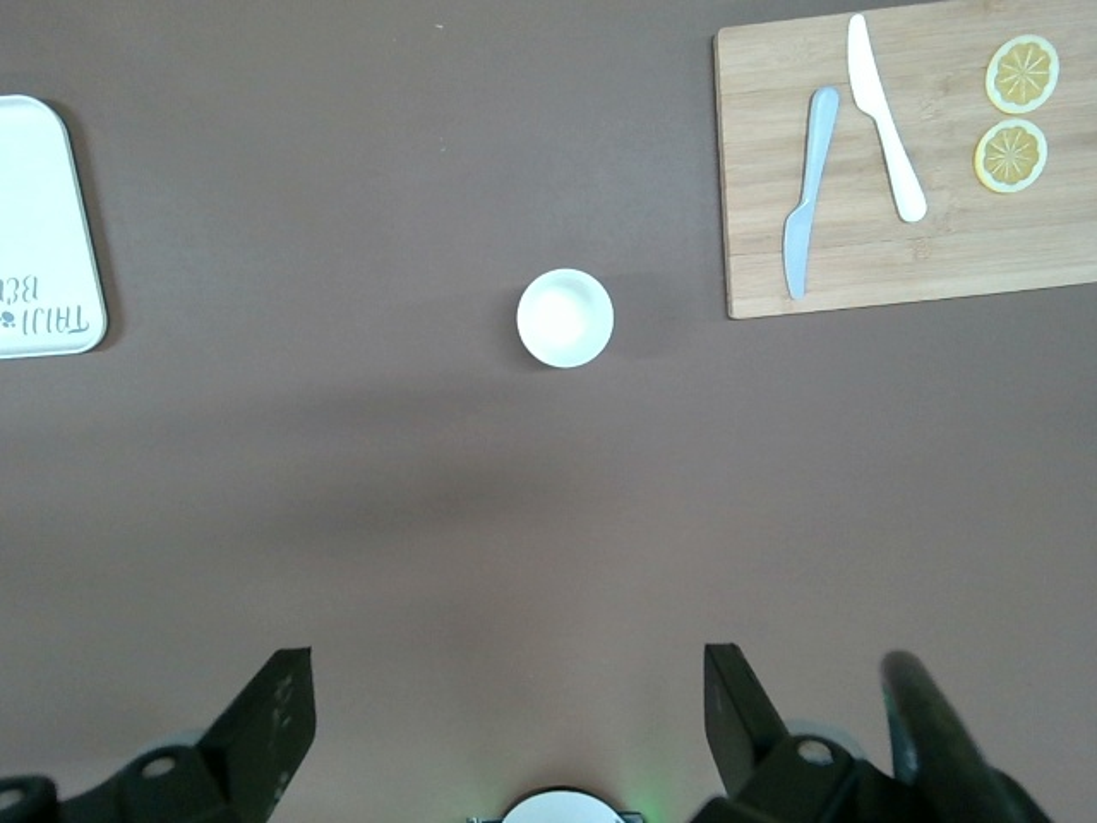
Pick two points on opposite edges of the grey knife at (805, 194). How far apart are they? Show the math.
Real size ≈ 16.8 cm
Endpoints: (788, 291), (825, 88)
Apparent size = sqrt((825 - 788)^2 + (291 - 88)^2) = 206 px
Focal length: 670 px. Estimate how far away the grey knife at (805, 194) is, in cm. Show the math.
Distance = focal length * real size / apparent size = 670 * 16.8 / 206 = 54.6 cm
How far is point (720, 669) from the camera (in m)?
0.135
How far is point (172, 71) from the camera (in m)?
0.566
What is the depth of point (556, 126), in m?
0.571
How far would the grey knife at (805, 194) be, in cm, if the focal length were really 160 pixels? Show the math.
Distance = focal length * real size / apparent size = 160 * 16.8 / 206 = 13.0 cm
